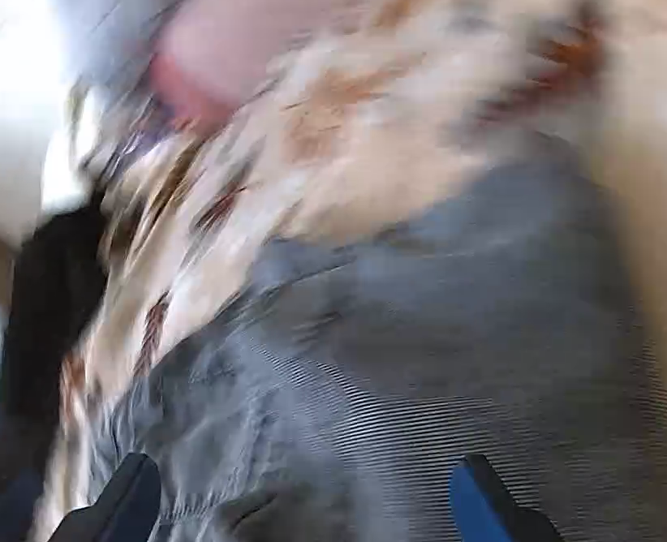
Estimate depth: the spot at pixel (376, 487). Say it as you would aloud. -> sixteen centimetres
Which is more close to camera, the spot at pixel (83, 438) or the spot at pixel (629, 88)? -> the spot at pixel (629, 88)
In the actual world, the spot at pixel (376, 487) is how far from the spot at pixel (562, 106)? Say it as you would aloud. -> nineteen centimetres
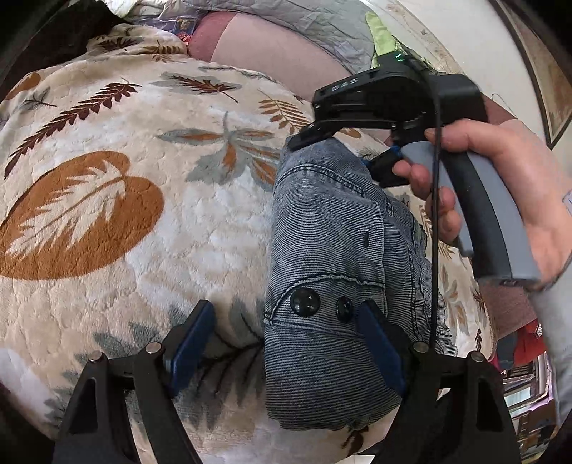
Estimate depth: the spot at pixel (223, 190). Say it as you would aloud. -> seventeen centimetres
Which is more close to camera, the spot at pixel (344, 306) or the spot at pixel (335, 124)? -> the spot at pixel (344, 306)
In the actual world, the spot at pixel (436, 173) is how far from the spot at pixel (223, 190)? Say it as you would aloud. -> sixteen centimetres
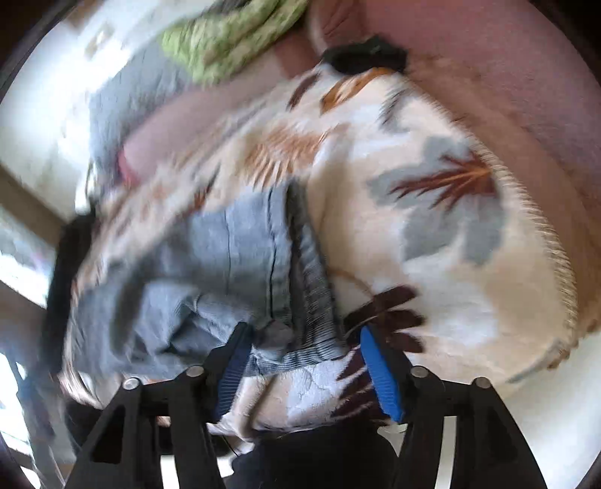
Estimate depth: the spot at pixel (307, 316). Say it as you would aloud. -> fourteen centimetres
Which is more close to camera, the spot at pixel (290, 141) or the spot at pixel (144, 203)? -> the spot at pixel (290, 141)
In the actual world, the spot at pixel (307, 316) is how far from the spot at pixel (290, 141)? Say it as you would aloud. -> twenty-four centimetres
